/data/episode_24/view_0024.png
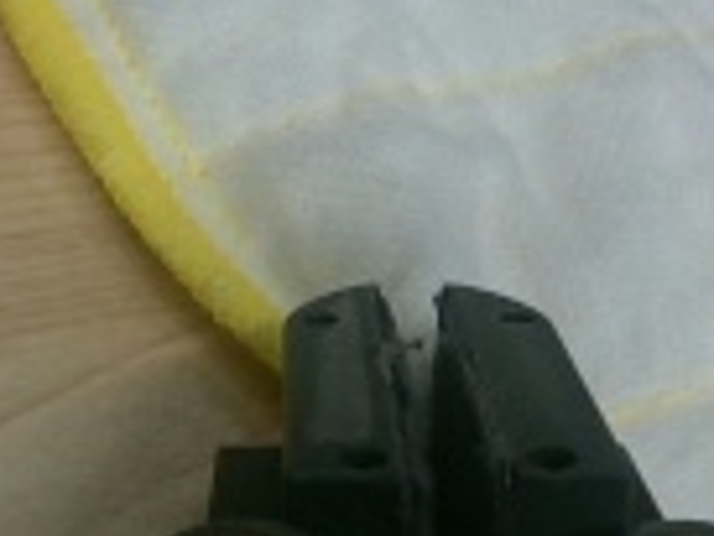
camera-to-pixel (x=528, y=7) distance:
5.6 inches
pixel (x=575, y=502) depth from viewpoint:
2.9 inches
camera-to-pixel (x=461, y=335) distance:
3.7 inches
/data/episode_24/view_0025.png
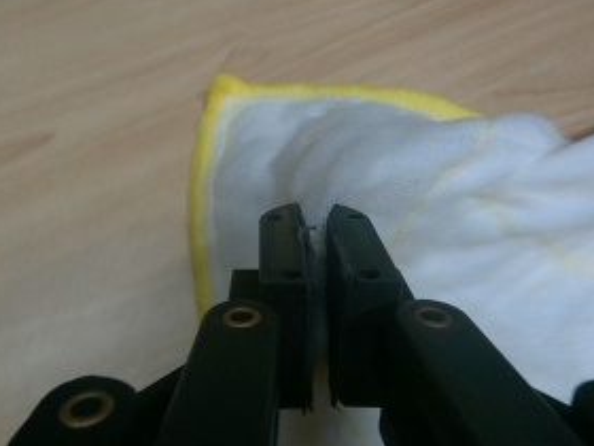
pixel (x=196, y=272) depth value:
5.2 inches
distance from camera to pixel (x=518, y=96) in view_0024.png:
5.1 inches
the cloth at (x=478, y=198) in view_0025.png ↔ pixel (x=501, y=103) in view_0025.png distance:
2.2 inches
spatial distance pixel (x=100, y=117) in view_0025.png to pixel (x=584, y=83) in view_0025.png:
7.1 inches
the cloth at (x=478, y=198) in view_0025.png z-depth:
5.5 inches
